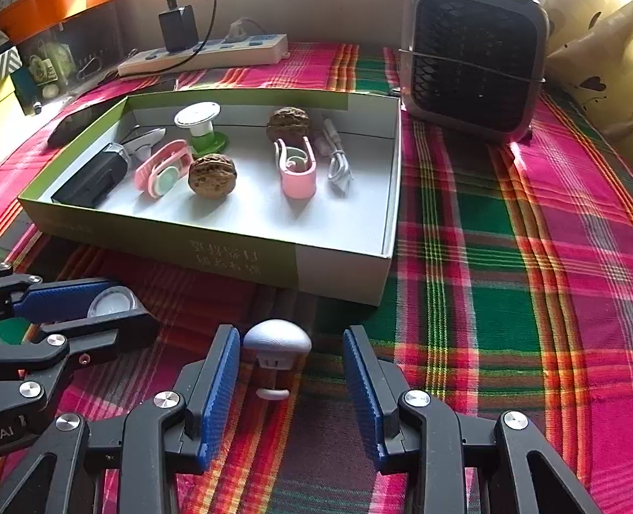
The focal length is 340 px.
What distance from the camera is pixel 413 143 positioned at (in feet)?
0.805

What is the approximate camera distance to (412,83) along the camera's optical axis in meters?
0.239

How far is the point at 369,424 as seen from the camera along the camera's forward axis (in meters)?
0.078

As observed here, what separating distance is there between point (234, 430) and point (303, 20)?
0.569 meters

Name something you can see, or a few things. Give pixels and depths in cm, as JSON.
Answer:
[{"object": "small grey fan heater", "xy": [474, 57], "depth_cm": 20.1}, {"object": "white power strip", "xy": [207, 50], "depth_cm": 37.7}]

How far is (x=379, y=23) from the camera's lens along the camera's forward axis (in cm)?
43.5

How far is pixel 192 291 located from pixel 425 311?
114 mm

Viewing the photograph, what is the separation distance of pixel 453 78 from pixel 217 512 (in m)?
0.299

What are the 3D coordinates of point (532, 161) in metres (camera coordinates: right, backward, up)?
(0.184, -0.237, 0.078)

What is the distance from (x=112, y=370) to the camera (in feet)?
0.433

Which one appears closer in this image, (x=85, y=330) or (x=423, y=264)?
(x=85, y=330)

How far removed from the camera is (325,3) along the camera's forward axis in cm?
43.0

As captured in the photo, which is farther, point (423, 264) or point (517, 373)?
point (423, 264)

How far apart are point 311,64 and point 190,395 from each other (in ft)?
1.339

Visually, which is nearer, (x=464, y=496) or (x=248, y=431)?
(x=464, y=496)

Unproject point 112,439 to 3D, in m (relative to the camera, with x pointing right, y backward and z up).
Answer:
(-0.049, -0.064, -0.046)

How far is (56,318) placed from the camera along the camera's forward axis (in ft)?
0.400

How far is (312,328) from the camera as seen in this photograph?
0.149 metres
